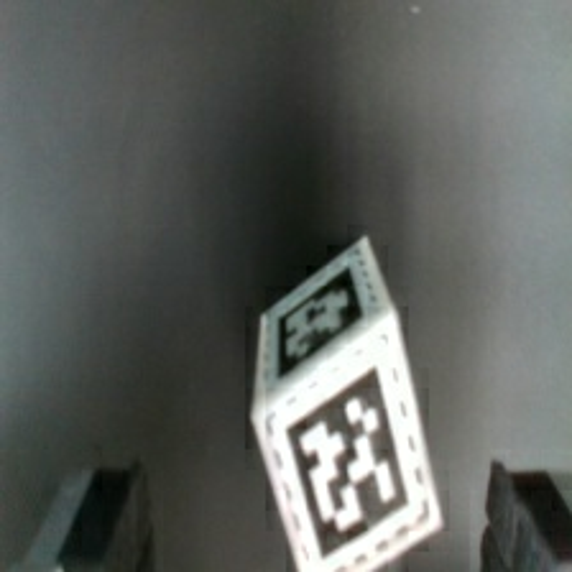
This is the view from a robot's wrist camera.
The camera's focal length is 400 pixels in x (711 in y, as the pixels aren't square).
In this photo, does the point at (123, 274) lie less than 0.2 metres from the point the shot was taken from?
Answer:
yes
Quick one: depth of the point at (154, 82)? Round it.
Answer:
0.10 metres
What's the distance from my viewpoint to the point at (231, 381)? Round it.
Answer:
0.11 metres
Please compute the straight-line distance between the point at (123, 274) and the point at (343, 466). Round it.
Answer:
0.06 metres
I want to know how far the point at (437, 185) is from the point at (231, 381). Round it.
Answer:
0.06 metres
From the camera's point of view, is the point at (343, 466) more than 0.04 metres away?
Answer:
yes
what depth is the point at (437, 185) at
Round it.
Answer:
0.10 metres
